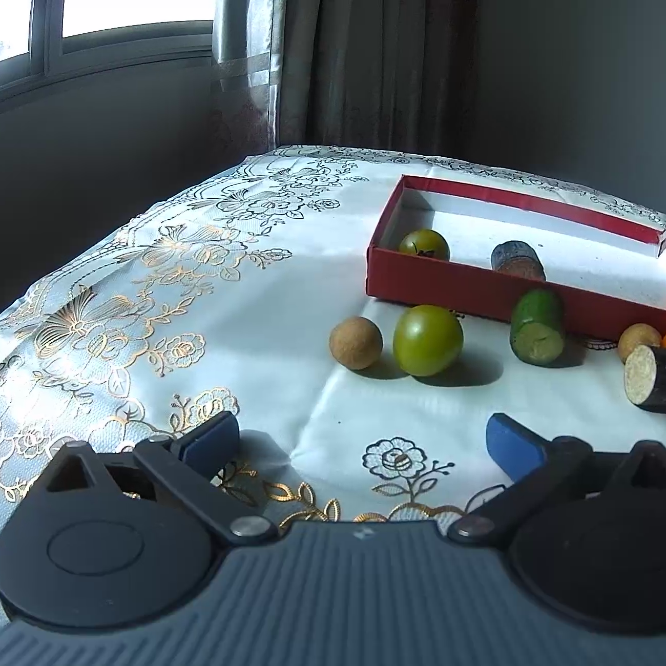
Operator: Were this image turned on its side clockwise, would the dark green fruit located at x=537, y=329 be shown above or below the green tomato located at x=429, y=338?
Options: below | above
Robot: below
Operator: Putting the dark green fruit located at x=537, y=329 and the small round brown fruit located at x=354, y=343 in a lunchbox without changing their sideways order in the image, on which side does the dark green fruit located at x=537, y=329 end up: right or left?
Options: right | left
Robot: right
